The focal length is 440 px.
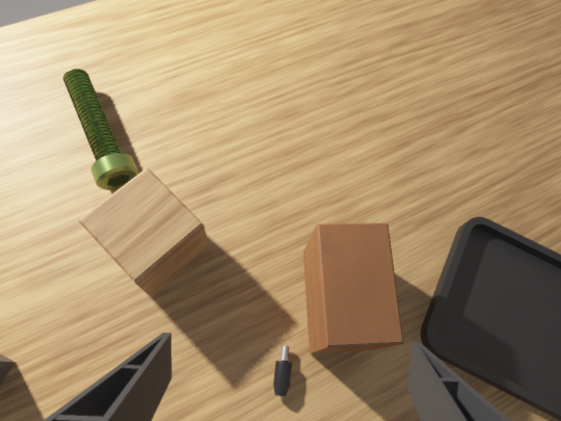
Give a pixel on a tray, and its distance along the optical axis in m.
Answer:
[531, 324], 0.334 m

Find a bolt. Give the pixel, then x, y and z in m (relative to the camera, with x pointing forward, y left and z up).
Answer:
(99,133), at (0.338, 0.136, 0.058)

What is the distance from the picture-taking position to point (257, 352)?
314mm

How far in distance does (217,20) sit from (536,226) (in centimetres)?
33.6

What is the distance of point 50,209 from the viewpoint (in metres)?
0.34

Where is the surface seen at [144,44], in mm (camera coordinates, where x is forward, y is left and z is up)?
(399, 120, 147)

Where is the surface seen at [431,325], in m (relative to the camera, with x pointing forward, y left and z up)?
(0.317, -0.110, -0.084)

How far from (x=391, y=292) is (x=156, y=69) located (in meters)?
0.28

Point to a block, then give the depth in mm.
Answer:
(351, 288), 264 mm

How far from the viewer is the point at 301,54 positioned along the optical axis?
409 millimetres

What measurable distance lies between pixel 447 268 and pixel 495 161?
0.12 metres

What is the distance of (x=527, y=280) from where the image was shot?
0.35 metres

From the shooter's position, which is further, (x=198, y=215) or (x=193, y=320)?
(x=198, y=215)

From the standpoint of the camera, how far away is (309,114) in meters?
0.39

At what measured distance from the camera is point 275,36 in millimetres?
414

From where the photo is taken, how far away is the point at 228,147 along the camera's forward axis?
37.0 cm

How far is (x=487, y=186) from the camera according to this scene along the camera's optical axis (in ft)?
1.24

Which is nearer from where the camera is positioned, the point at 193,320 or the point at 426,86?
the point at 193,320

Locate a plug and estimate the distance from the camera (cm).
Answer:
[283, 373], 30.0 cm

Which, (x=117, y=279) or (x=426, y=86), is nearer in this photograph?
(x=117, y=279)

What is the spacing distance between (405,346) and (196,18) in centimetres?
33.7
